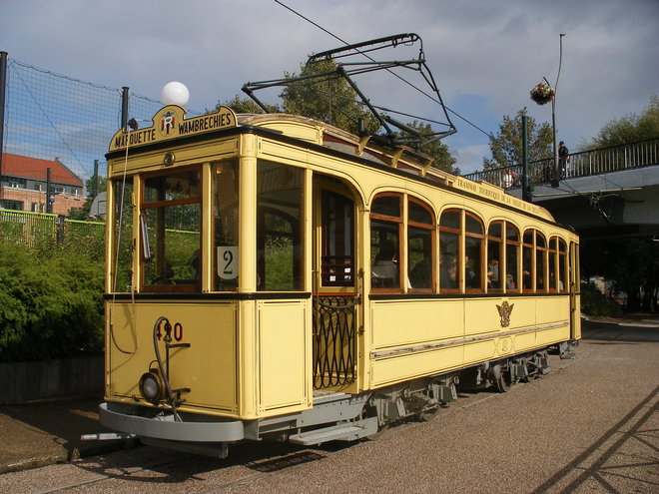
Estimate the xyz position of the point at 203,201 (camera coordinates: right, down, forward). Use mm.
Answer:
(-1055, -383, 5684)

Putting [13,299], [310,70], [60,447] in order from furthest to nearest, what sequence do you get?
[310,70]
[13,299]
[60,447]

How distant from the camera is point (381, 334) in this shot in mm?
6660

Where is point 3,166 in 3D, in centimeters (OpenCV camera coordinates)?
(-513, -127, 1072)

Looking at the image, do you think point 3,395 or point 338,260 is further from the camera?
point 3,395

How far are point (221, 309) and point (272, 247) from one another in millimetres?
857

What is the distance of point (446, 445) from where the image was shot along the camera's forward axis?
695 cm

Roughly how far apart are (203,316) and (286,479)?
1.53m

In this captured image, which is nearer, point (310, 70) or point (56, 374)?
point (56, 374)

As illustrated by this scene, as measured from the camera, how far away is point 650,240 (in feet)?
123

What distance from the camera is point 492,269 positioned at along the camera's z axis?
952 cm

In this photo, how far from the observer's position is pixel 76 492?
17.4ft

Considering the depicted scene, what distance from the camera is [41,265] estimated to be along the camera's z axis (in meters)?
9.38

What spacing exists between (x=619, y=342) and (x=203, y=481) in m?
17.9

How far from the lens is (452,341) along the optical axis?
8.12 meters

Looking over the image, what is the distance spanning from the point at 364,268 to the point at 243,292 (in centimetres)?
158

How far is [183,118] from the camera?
19.4ft

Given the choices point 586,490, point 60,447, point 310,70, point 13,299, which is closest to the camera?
point 586,490

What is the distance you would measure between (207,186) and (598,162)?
1948 cm

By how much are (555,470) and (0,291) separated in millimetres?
6614

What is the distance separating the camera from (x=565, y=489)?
546 centimetres

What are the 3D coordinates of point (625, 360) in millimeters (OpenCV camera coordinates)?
(6639, 2553, 15266)

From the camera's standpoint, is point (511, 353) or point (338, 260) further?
point (511, 353)
